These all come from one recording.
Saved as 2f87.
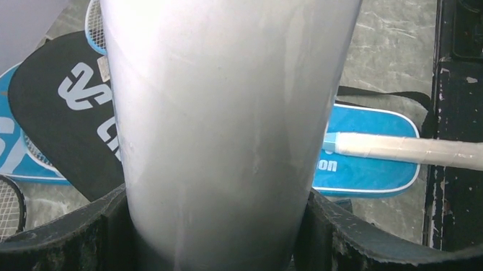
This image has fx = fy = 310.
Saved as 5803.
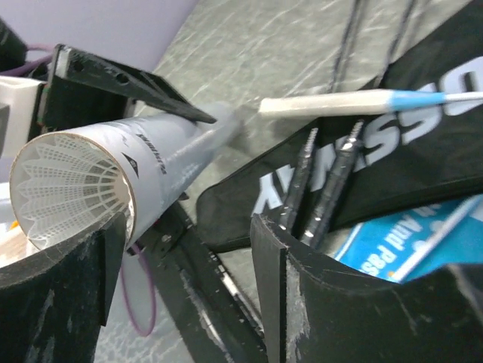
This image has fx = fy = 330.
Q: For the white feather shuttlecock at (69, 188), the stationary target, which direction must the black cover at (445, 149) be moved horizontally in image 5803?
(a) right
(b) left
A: (b) left
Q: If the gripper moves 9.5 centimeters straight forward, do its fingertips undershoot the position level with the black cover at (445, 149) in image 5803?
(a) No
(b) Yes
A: (b) Yes
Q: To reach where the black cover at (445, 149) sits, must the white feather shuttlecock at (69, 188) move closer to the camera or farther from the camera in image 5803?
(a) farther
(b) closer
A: (a) farther
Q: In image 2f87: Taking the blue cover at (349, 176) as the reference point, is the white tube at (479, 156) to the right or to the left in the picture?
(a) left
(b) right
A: (b) right
